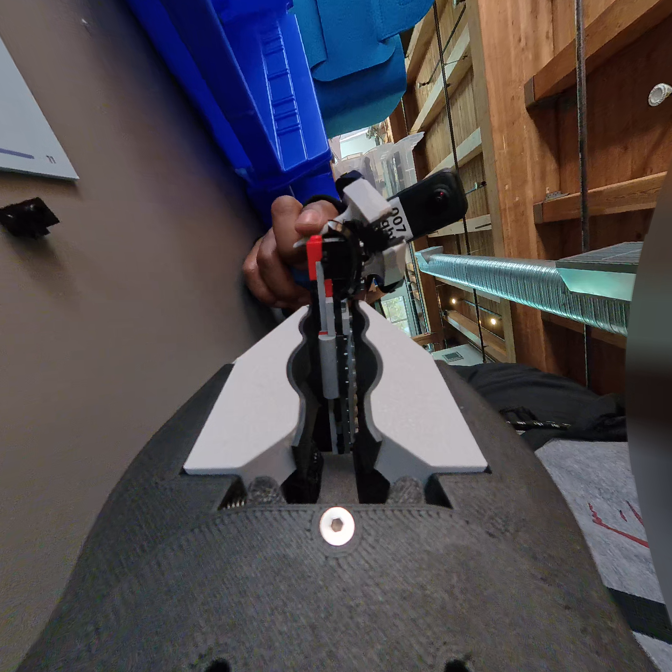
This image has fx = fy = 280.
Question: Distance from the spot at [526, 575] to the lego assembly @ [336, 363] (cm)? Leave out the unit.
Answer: 9.7

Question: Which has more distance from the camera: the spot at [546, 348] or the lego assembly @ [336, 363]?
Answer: spot at [546, 348]

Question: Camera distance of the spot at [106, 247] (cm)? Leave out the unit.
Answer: 11.8

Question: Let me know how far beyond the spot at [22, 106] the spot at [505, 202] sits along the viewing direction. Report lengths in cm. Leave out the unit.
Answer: 329.5

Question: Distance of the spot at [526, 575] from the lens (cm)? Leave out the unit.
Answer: 4.5

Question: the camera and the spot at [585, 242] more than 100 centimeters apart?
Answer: yep

